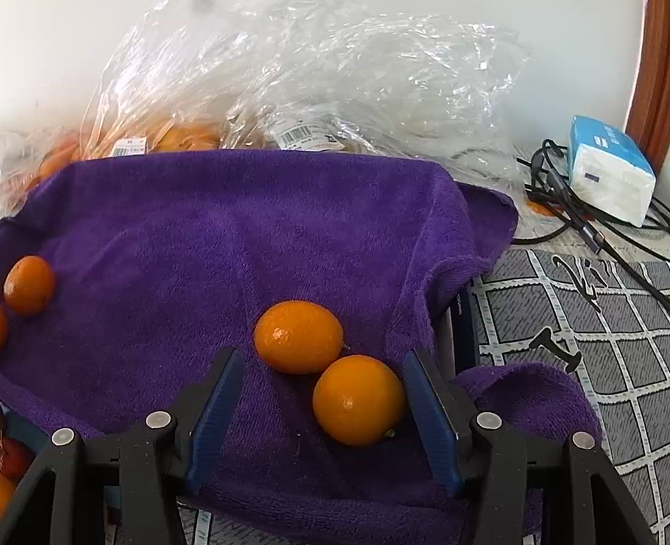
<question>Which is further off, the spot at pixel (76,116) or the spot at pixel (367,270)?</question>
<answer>Between the spot at pixel (76,116) and the spot at pixel (367,270), the object deeper in the scene is the spot at pixel (76,116).</answer>
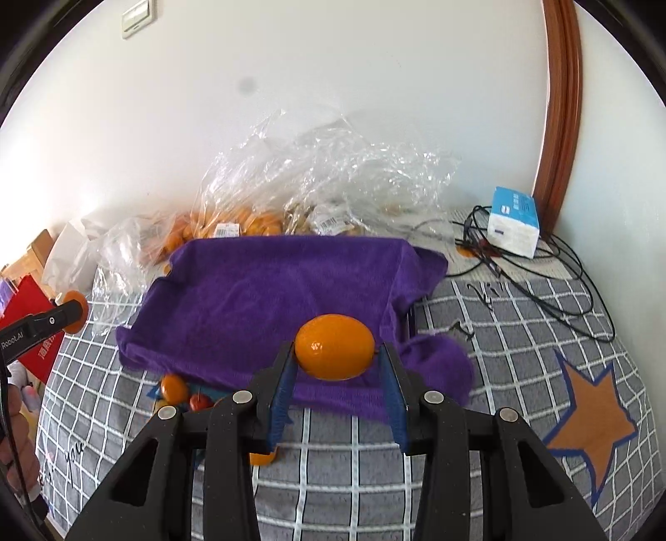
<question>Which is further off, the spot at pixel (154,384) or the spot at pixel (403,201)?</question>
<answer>Between the spot at pixel (154,384) and the spot at pixel (403,201), the object deeper in the scene is the spot at pixel (403,201).</answer>
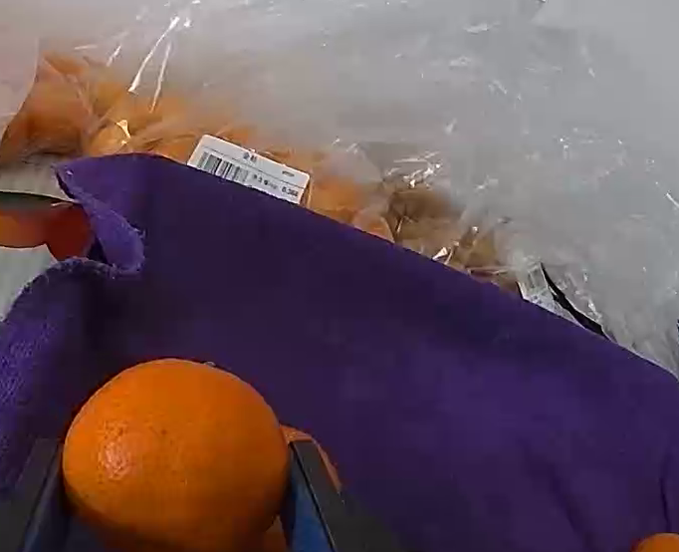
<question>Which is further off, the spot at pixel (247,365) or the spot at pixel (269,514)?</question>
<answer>Between the spot at pixel (247,365) and the spot at pixel (269,514), the object deeper in the scene is the spot at pixel (247,365).</answer>
